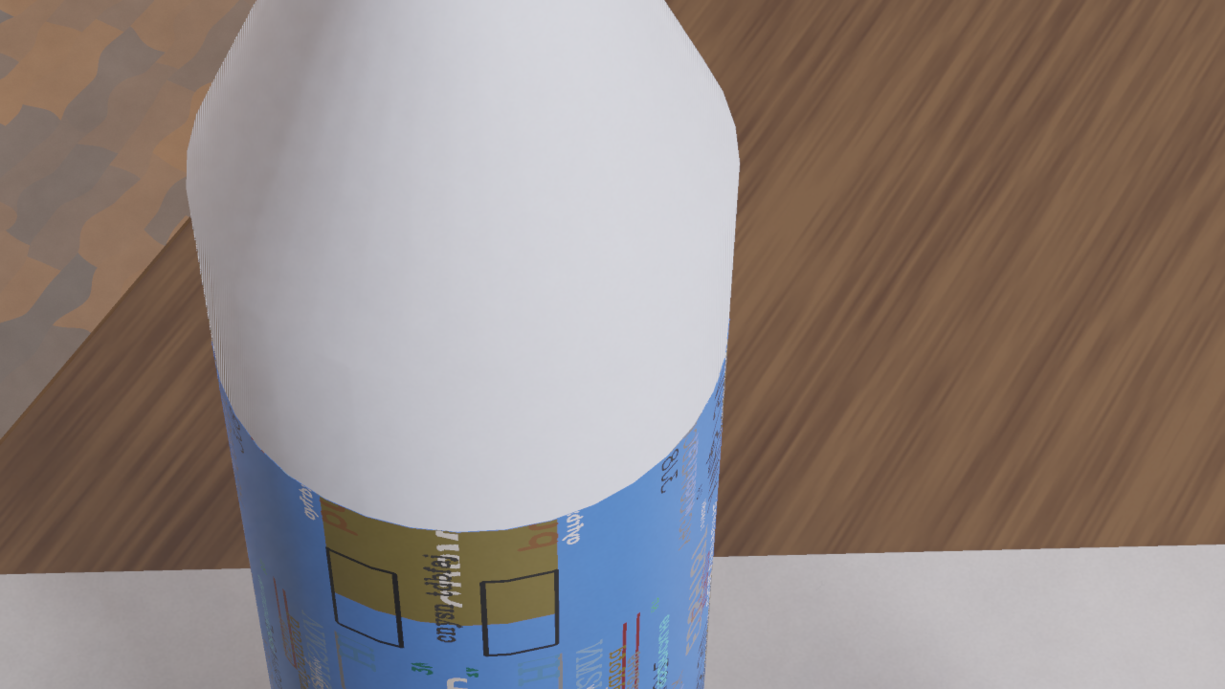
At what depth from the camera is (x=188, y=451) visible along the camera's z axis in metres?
0.599

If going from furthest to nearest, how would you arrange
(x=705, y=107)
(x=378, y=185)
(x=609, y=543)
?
(x=609, y=543)
(x=705, y=107)
(x=378, y=185)

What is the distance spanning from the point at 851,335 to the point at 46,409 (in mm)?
168

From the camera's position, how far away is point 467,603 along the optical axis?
42.6cm

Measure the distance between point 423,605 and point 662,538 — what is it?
1.46 inches

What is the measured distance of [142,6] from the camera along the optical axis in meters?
1.940

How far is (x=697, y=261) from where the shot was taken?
15.39 inches

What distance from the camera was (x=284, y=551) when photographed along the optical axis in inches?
17.20

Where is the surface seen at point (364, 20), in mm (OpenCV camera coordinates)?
(-30, -40, 358)

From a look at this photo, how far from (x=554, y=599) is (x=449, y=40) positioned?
10.4 centimetres

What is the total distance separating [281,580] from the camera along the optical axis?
1.464 ft

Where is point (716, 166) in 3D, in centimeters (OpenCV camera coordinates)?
(1.4, -2.4, 39.4)

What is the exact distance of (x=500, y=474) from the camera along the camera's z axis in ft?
1.309

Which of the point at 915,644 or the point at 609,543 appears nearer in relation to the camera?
the point at 609,543

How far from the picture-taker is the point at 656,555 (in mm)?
437

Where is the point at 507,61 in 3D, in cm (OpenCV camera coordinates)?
(-1.3, -3.5, 35.9)

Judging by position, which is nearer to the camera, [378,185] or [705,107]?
[378,185]

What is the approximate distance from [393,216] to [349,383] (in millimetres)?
27

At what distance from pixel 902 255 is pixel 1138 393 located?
5.9 cm

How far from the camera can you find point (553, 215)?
372 mm

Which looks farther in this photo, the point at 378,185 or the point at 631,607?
the point at 631,607

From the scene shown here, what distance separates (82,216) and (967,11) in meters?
1.233

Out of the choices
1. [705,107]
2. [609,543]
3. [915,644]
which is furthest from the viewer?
[915,644]
